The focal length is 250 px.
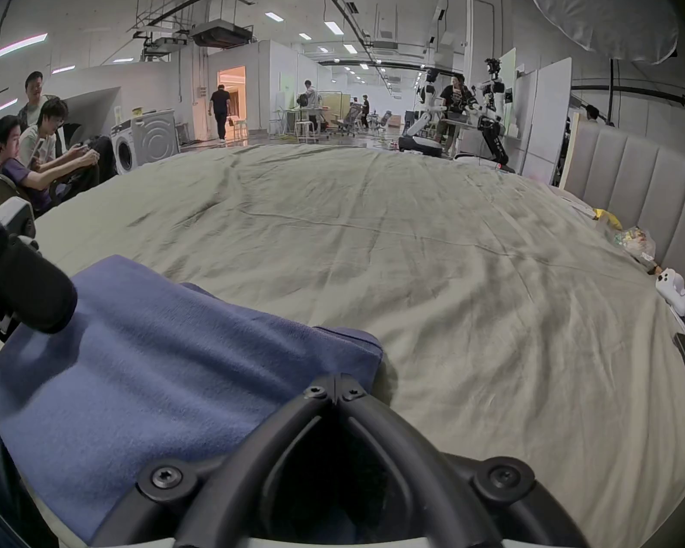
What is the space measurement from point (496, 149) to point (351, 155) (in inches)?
94.05

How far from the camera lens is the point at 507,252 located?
0.260 meters

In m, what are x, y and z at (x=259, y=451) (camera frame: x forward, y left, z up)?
(0.055, 0.023, -0.051)

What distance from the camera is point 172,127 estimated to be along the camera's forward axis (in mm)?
1923

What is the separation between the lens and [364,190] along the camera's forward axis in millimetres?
399

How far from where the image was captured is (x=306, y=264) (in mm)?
215

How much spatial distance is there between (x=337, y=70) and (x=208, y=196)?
24.560 feet

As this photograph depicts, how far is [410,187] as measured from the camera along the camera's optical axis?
442 millimetres

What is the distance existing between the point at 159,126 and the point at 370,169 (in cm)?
263.5

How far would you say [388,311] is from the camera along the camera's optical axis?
0.570 feet

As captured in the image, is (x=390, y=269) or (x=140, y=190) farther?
(x=140, y=190)

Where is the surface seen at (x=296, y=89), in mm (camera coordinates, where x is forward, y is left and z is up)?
(5863, 1325, 5467)

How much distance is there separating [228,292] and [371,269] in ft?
0.399

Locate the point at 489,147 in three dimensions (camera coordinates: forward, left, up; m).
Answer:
(2.169, -1.644, 1.397)

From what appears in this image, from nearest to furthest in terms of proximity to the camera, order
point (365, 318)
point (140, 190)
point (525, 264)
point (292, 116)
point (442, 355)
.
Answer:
point (442, 355)
point (365, 318)
point (525, 264)
point (140, 190)
point (292, 116)

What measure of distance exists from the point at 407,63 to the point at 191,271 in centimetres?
770.9

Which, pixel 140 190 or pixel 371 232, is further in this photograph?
pixel 140 190

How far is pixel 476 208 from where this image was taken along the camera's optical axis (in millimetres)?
379

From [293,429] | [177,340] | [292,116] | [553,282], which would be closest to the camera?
[293,429]

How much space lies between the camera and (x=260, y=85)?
17.045 feet

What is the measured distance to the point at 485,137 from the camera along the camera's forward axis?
2113 millimetres

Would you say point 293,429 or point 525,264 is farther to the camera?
point 525,264

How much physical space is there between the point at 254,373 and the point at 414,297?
0.129 meters
